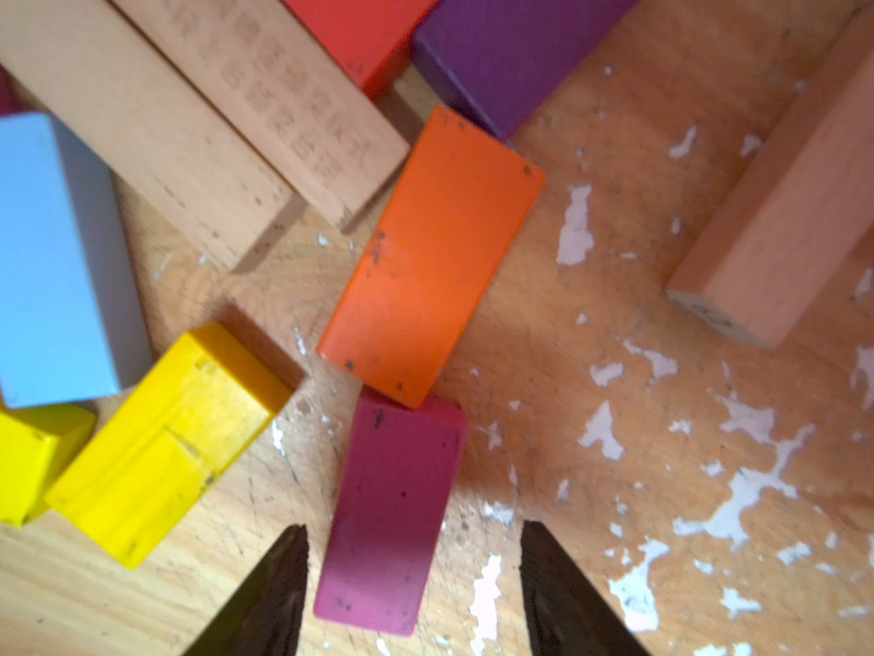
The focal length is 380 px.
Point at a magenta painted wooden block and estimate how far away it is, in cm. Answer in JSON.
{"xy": [391, 509], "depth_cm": 9.4}
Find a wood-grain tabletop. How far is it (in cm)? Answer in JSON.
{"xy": [63, 614], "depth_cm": 12.0}
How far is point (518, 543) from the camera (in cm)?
11.8
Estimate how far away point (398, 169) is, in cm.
8.8
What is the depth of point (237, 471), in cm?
11.2
